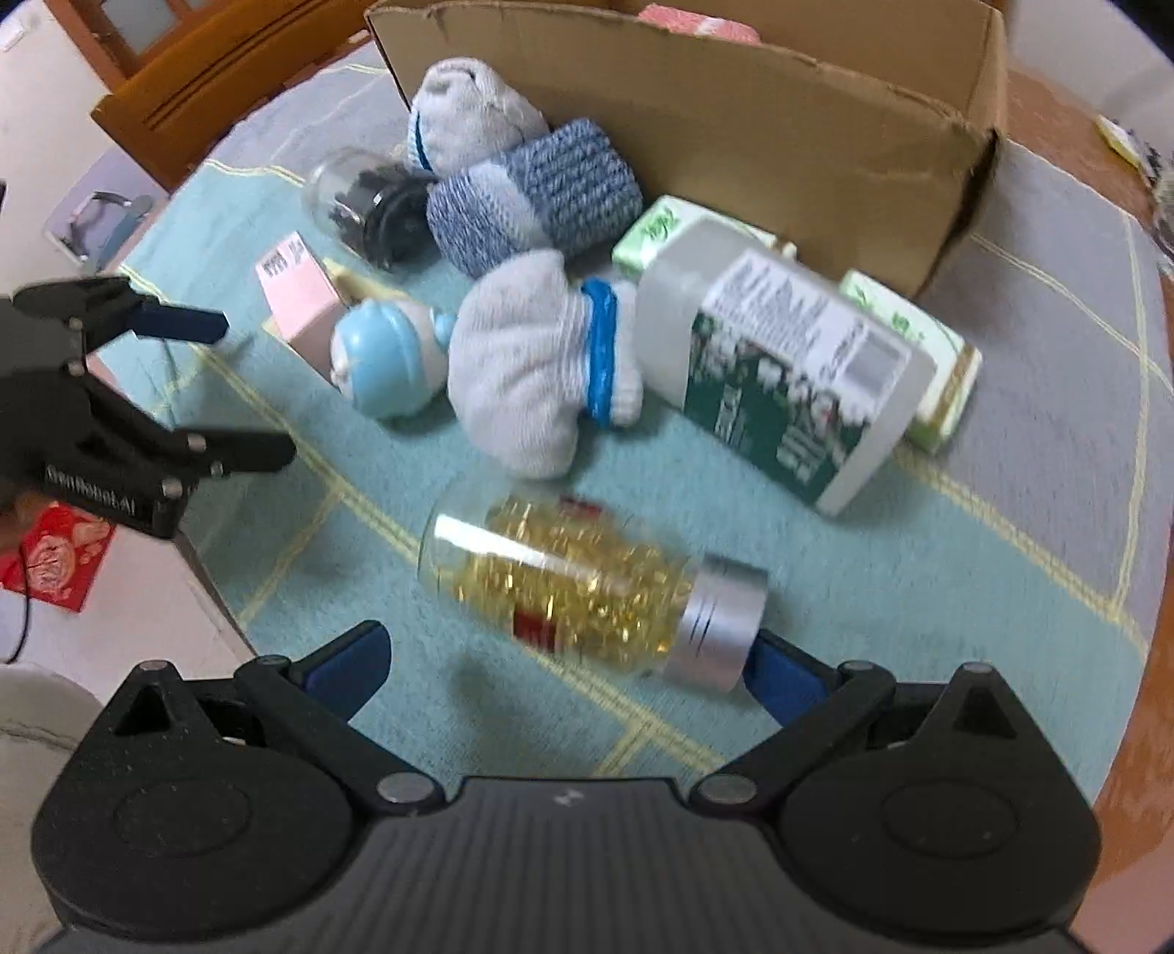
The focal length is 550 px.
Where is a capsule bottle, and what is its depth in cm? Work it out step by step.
Position in the image: (580, 580)
Opposite edges: (563, 656), (616, 513)
Apparent span = sqrt((616 - 563)^2 + (656 - 513)^2) = 153 px
True span: about 4.1 cm
Distance = focal length * true span / apparent span = 550 * 4.1 / 153 = 14.7 cm
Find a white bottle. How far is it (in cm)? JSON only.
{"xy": [786, 368], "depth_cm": 12.8}
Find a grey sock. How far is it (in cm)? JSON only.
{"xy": [536, 368], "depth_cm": 17.1}
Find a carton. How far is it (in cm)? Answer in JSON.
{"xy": [734, 125], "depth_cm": 15.1}
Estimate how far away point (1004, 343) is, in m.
0.177
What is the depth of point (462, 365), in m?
0.173
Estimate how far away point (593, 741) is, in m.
0.160
